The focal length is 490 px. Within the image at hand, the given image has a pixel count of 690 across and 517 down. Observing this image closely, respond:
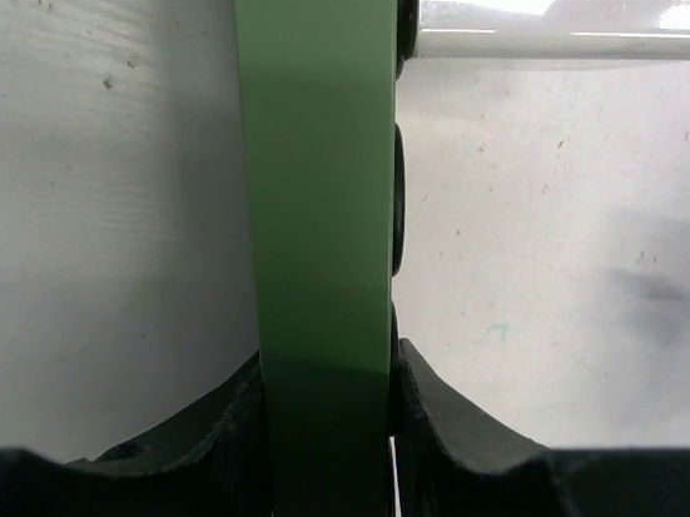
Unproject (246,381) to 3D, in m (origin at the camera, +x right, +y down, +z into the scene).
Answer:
(-0.021, 0.027, 0.107)

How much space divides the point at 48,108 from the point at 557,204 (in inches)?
7.09

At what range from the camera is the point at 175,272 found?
0.13 metres

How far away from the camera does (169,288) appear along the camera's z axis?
0.427 ft

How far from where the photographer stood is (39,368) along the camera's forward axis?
0.393 ft

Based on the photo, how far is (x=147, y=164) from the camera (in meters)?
0.12

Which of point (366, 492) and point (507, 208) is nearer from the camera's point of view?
point (366, 492)

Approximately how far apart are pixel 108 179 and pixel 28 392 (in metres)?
0.06

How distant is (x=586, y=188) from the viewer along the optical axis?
8.21 inches

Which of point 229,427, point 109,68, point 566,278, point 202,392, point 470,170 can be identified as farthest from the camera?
point 566,278

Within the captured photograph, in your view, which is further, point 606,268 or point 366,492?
point 606,268

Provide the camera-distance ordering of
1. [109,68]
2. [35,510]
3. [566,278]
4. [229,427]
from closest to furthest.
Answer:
[35,510], [229,427], [109,68], [566,278]

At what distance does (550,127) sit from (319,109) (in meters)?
0.13

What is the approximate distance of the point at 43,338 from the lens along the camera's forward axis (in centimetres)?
11.8

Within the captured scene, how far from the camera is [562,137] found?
0.19 m

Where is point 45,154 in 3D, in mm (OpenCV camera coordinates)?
(-65, -23, 109)

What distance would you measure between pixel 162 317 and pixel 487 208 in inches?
4.67

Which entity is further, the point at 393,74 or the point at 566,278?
the point at 566,278

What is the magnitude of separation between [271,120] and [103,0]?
5.3 cm

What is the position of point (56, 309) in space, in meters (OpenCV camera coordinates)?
(-0.069, 0.012, 0.118)

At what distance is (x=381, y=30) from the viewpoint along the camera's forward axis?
0.278 ft

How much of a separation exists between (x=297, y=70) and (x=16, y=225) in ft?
0.24

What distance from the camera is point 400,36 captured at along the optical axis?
9.8 cm
